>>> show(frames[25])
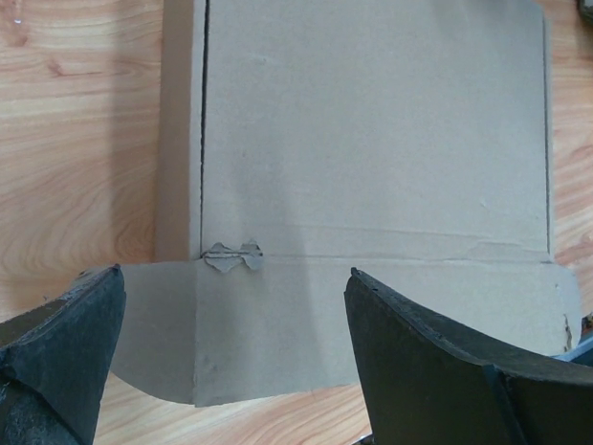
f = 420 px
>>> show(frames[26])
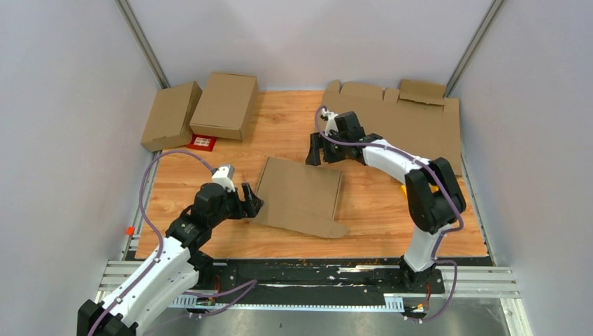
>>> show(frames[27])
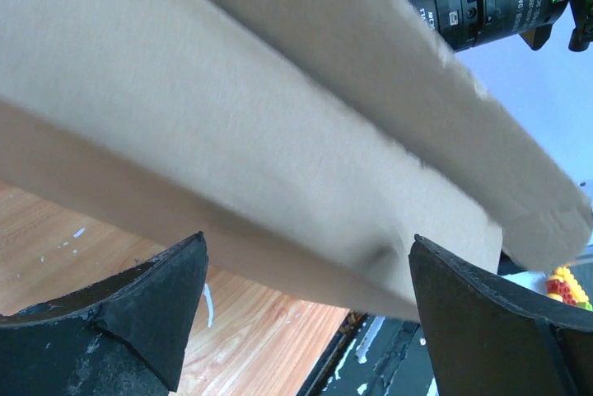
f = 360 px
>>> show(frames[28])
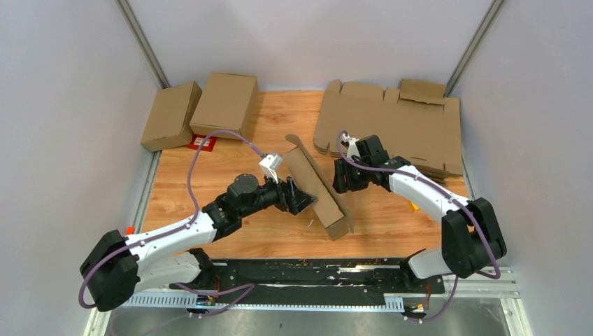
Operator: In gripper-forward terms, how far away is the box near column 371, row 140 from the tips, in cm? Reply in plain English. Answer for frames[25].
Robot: It's 9 cm.
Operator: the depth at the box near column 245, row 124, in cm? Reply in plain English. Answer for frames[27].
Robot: Looks like 12 cm.
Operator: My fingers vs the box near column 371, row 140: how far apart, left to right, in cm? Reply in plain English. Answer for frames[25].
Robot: Should be 7 cm right.
